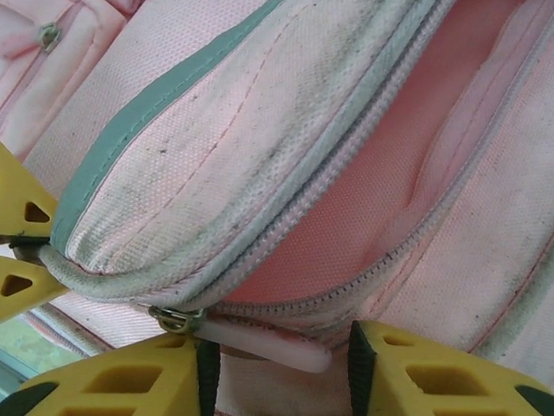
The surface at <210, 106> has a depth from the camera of 3.2 inches.
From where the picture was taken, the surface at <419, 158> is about 3.6 inches away.
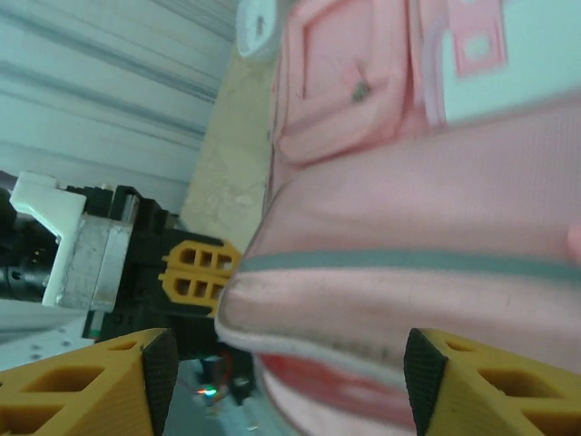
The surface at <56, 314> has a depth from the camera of 25.5 inches.
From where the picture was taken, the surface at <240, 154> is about 20.9 inches away.
